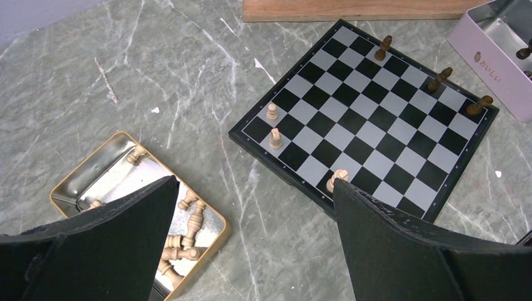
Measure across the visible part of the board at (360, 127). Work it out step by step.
Physical size ≈ 27.8 cm
Edge pixels: (282, 78), (453, 187)
Size in the image = sqrt((453 - 282)^2 + (187 - 78)^2) = 203 px
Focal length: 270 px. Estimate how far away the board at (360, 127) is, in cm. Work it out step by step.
Distance = focal length * physical size / size in the image = 270 * 27.8 / 203 = 37.0 cm
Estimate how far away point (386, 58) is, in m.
0.428
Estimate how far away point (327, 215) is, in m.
0.354
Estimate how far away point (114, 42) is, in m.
0.463
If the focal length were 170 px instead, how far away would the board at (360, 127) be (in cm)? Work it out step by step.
Distance = focal length * physical size / size in the image = 170 * 27.8 / 203 = 23.3 cm
